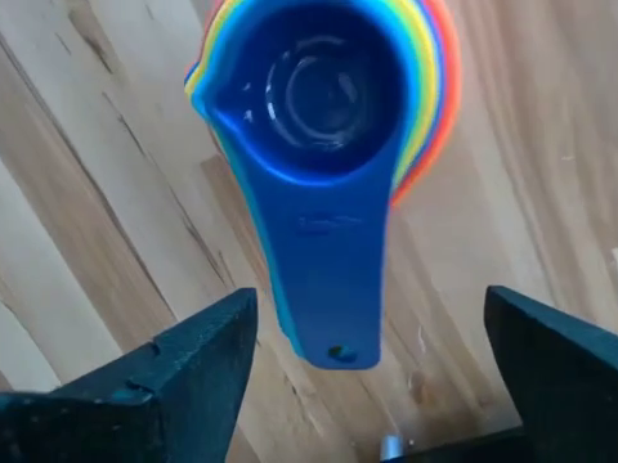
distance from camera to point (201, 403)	73 millimetres
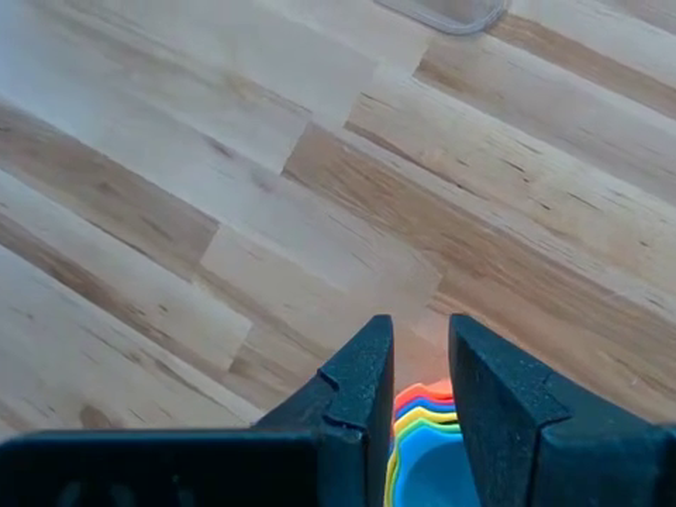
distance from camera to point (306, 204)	286 millimetres
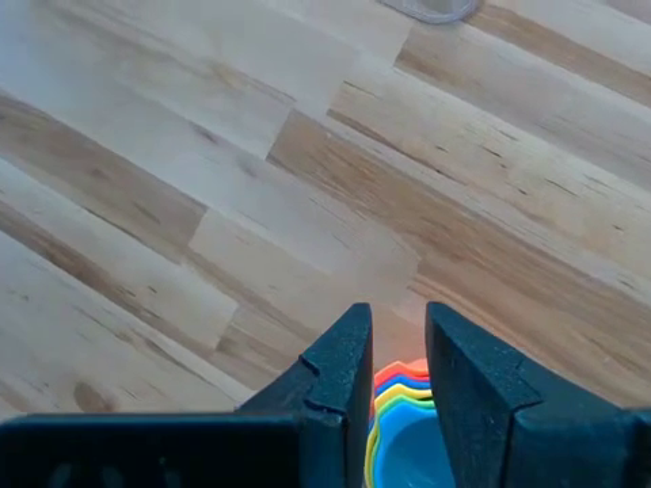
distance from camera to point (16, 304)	323 millimetres
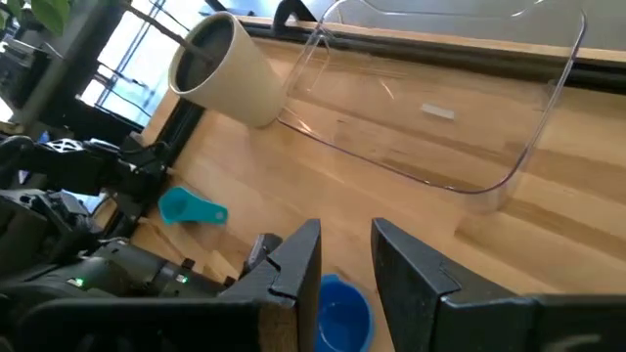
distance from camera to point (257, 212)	468 millimetres
